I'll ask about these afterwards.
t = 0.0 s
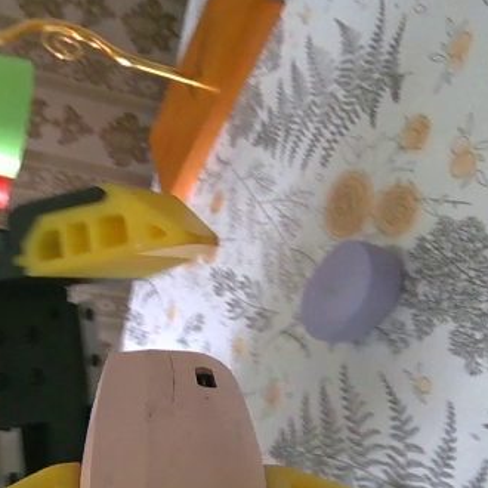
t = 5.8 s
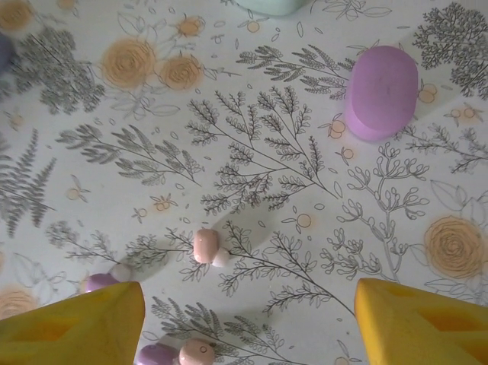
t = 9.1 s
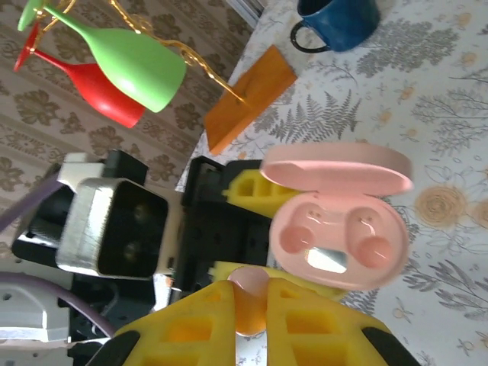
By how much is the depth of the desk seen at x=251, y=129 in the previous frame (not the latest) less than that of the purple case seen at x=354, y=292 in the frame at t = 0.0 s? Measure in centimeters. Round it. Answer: 7 centimetres
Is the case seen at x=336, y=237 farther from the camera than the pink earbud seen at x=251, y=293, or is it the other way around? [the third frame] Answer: The case
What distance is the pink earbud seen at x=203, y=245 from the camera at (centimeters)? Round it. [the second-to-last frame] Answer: 18 centimetres
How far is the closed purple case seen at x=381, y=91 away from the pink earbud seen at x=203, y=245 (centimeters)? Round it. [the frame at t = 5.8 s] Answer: 14 centimetres
